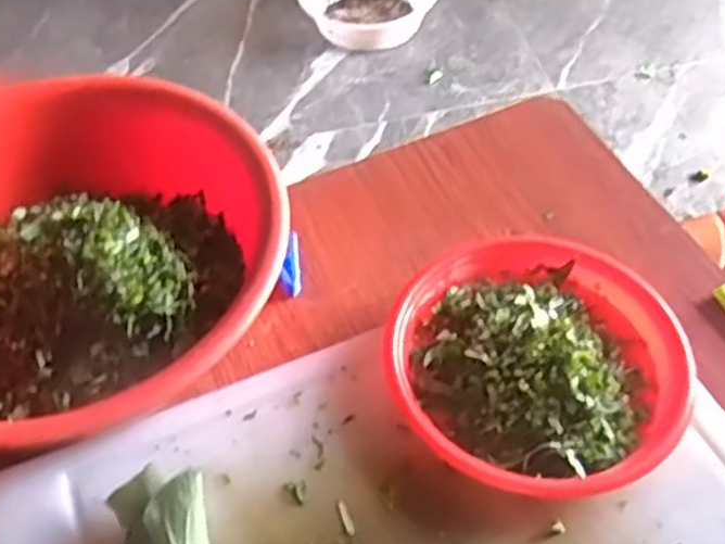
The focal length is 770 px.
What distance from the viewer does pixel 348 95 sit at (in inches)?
60.31

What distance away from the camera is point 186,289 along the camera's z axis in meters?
0.53

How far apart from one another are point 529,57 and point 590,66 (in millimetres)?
151

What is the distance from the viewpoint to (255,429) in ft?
1.76

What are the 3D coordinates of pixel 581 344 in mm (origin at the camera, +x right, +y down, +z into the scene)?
(156, 52, 564)

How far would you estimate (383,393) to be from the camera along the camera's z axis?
21.60 inches

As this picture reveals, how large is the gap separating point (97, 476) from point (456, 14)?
1.43 metres

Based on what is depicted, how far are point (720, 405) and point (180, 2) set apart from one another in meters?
1.53

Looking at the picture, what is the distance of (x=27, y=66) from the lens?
5.101 feet

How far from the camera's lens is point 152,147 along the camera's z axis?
2.129 feet

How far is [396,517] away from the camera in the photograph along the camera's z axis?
497 mm

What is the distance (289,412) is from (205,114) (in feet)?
0.80

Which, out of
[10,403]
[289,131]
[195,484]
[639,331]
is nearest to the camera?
[195,484]

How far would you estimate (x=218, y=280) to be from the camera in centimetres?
57.1

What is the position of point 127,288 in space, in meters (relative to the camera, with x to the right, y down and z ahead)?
(-0.161, 0.011, 0.520)

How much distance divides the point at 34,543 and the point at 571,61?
5.007ft

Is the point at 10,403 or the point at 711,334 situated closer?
the point at 10,403

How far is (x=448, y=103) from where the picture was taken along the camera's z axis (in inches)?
60.56

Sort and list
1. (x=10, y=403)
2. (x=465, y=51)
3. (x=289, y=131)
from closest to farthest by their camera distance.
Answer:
(x=10, y=403), (x=289, y=131), (x=465, y=51)

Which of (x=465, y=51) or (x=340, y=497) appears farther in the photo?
(x=465, y=51)

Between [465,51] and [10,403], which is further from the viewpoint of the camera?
[465,51]

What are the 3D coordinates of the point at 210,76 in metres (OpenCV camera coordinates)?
(-0.319, -0.409, 1.593)

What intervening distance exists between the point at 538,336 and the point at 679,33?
1.43 meters
